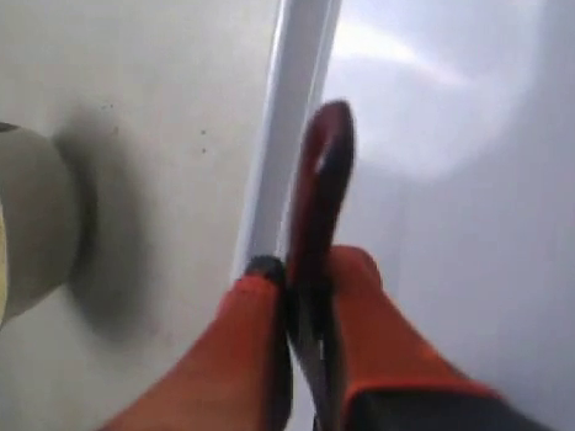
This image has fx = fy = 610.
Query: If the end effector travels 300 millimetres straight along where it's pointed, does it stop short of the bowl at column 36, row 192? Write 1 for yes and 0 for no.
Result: 0
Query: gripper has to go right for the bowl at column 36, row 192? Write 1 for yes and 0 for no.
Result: 0
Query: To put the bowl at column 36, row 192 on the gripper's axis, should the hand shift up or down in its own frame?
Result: down
